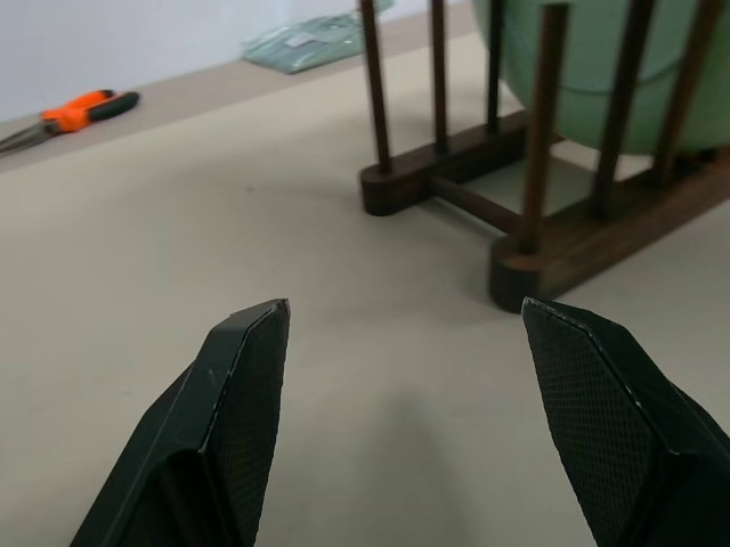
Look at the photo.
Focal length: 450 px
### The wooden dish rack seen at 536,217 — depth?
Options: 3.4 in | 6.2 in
6.2 in

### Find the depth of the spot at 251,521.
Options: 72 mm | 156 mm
72 mm

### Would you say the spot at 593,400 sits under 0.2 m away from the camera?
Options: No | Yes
Yes

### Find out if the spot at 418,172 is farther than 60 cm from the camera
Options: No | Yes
No

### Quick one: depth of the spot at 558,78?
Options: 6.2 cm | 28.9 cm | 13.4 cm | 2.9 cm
13.4 cm

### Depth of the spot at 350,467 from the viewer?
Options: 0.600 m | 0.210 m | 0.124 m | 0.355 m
0.124 m

